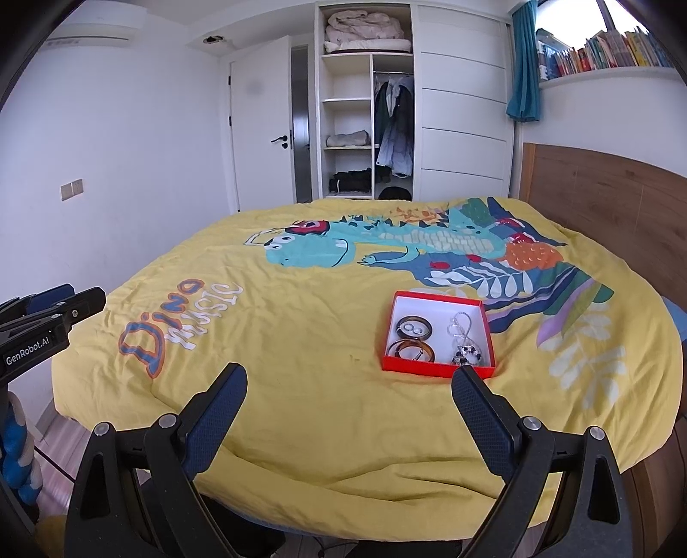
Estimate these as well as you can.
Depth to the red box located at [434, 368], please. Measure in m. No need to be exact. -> ~0.4m.
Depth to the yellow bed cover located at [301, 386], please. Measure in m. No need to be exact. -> ~0.4m.
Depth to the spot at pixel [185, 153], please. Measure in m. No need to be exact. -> ~1.7m.
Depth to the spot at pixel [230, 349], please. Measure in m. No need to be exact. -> ~0.5m.
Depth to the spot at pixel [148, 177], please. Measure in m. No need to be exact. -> ~1.4m.
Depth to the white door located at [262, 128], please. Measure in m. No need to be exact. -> ~1.9m.
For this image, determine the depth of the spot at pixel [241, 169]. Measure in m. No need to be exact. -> ~2.3m.
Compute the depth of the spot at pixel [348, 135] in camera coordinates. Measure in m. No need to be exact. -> ~1.8m.
